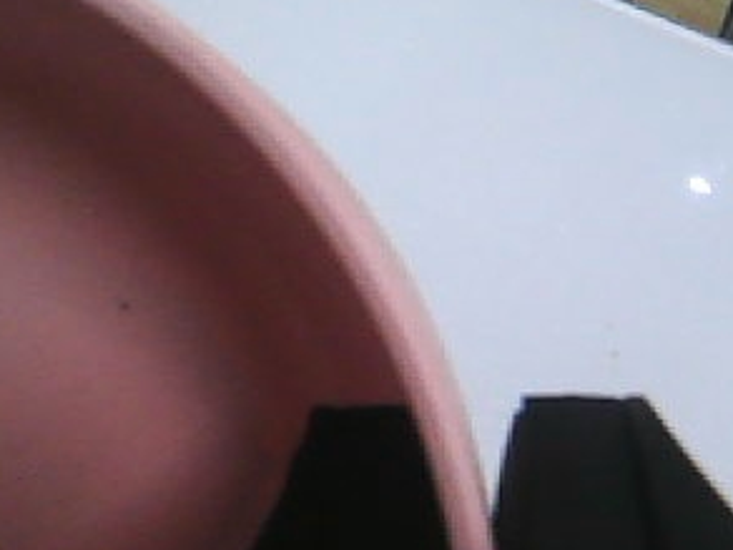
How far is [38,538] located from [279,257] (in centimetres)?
4.9

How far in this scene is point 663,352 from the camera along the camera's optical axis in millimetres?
524

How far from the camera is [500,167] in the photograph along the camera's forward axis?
581 mm

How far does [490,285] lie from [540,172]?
0.270 ft

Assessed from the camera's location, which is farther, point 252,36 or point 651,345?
point 252,36

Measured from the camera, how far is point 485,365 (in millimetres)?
501

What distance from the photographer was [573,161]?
594mm

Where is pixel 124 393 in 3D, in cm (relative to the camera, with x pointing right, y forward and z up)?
(-3.0, 15.7, -1.4)

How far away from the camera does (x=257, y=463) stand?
0.506ft

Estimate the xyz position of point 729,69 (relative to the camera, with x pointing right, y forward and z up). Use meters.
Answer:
(0.202, 0.671, 0.114)

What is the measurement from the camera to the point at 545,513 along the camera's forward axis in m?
0.094

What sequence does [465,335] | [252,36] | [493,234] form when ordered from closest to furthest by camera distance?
[465,335]
[493,234]
[252,36]

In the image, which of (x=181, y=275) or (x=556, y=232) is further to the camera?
(x=556, y=232)

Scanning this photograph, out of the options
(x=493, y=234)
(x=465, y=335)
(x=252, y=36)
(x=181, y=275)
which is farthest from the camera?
(x=252, y=36)

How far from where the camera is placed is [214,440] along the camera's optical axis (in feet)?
0.512

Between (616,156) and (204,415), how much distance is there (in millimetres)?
476

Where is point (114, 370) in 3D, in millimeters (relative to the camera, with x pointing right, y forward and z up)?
(-31, 156, -11)

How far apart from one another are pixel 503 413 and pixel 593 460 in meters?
0.392

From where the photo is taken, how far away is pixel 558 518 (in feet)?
0.305

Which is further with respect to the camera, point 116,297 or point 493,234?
point 493,234

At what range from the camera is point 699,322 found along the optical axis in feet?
1.767

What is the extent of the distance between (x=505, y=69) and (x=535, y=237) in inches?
4.69

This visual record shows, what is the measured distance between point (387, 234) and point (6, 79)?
400 mm
